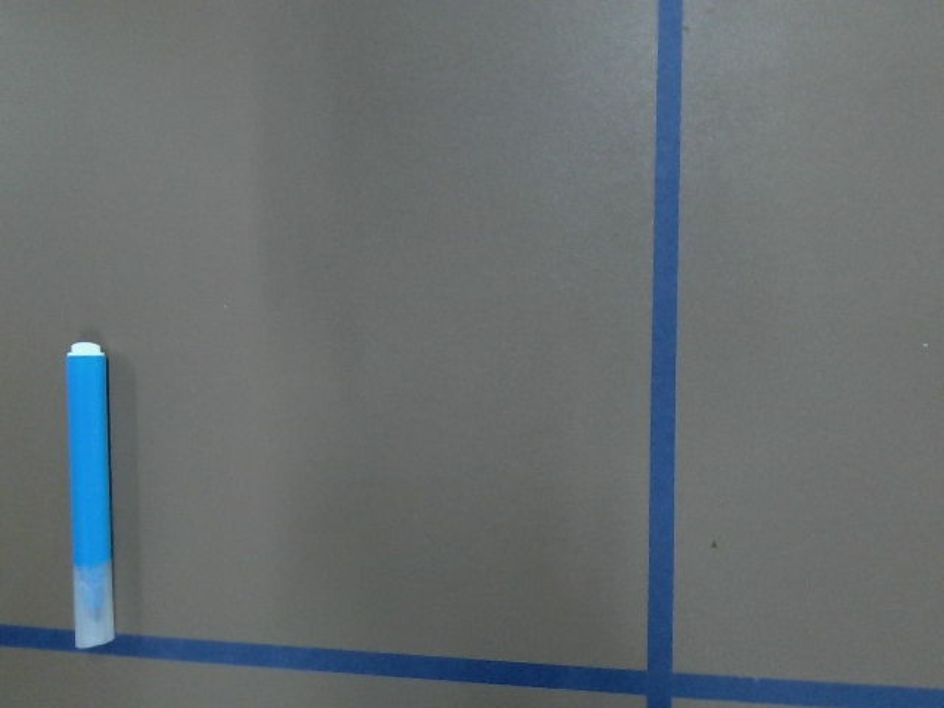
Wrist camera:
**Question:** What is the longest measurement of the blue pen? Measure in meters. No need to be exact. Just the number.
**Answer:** 0.13

